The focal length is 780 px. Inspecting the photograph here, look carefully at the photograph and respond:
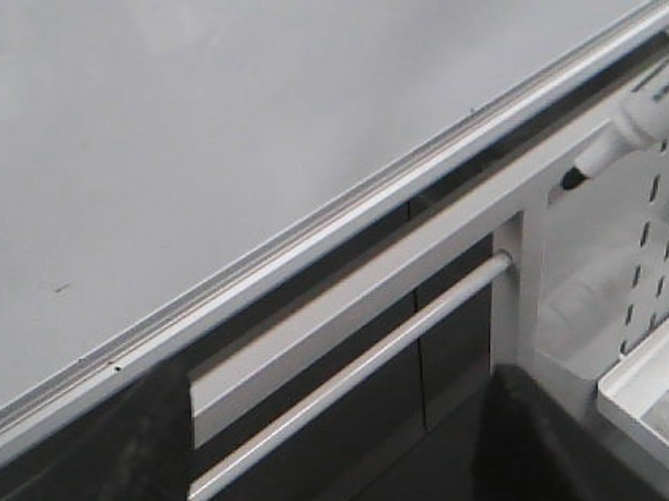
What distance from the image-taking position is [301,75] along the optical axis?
253 mm

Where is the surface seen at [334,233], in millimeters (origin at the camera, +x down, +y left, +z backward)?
(-7, 0, -301)

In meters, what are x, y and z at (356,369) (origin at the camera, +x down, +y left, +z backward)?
(0.056, -0.011, -0.374)

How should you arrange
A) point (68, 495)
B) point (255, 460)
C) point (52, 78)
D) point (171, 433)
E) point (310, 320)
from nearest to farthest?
point (68, 495)
point (171, 433)
point (52, 78)
point (310, 320)
point (255, 460)

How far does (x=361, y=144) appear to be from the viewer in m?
0.291

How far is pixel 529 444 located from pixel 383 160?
219mm

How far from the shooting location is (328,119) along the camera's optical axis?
0.272m

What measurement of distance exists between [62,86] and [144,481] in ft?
0.462

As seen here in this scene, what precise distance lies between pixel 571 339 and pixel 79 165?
0.415 meters

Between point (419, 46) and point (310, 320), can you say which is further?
point (310, 320)

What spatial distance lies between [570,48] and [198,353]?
8.30 inches

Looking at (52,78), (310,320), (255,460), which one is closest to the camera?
(52,78)

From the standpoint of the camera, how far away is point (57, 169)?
8.44 inches

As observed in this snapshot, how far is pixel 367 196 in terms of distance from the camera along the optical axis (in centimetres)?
30.7

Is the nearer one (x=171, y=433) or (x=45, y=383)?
(x=171, y=433)

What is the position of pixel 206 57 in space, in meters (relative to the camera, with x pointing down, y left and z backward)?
(-0.057, 0.038, -0.226)

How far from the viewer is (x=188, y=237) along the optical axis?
0.259m

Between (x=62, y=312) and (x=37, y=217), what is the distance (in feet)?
0.121

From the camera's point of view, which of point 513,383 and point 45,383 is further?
point 45,383

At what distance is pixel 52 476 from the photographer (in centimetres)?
8.2

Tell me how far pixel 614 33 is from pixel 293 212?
19.1 cm

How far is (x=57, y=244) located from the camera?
0.227 meters

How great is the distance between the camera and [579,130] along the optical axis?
0.391m
